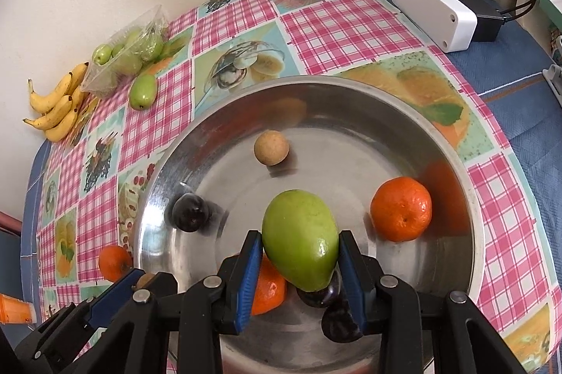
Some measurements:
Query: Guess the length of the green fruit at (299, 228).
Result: 5.2 cm
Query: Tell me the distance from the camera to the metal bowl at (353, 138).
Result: 16.4 cm
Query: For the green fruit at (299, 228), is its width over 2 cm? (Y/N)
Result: Y
